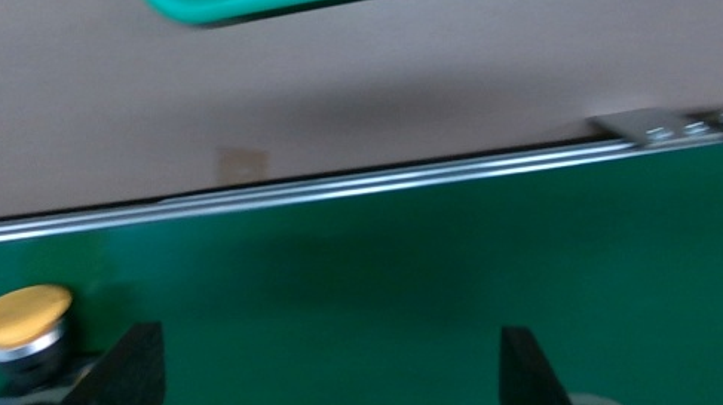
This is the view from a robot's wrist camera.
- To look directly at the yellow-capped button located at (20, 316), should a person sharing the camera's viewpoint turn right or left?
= left
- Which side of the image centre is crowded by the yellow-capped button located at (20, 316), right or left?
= left
